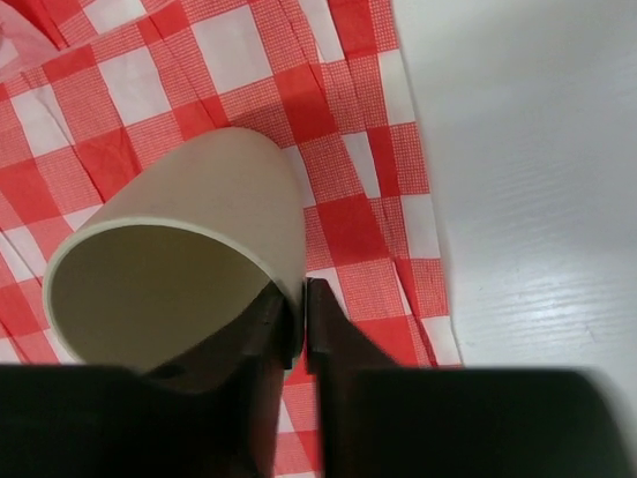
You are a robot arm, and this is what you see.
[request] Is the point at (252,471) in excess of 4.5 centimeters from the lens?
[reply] yep
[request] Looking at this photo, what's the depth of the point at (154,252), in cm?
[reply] 17.9 centimeters from the camera.
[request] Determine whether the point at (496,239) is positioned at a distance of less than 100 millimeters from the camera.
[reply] nope
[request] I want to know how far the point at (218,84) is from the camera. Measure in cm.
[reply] I'd say 20.9 centimeters.
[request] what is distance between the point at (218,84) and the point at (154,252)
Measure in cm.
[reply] Looks like 8.5 centimeters.
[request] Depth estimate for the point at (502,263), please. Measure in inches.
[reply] The depth is 8.6 inches.
